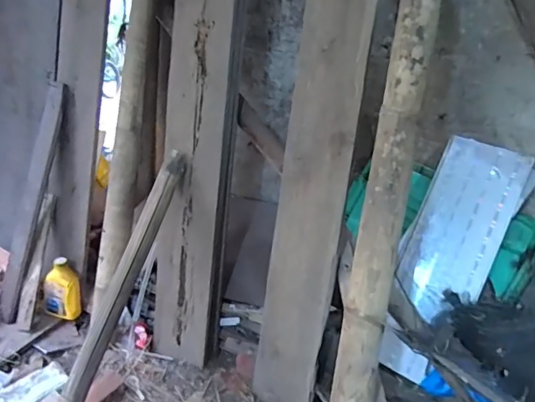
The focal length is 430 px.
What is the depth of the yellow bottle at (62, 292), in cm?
139.3
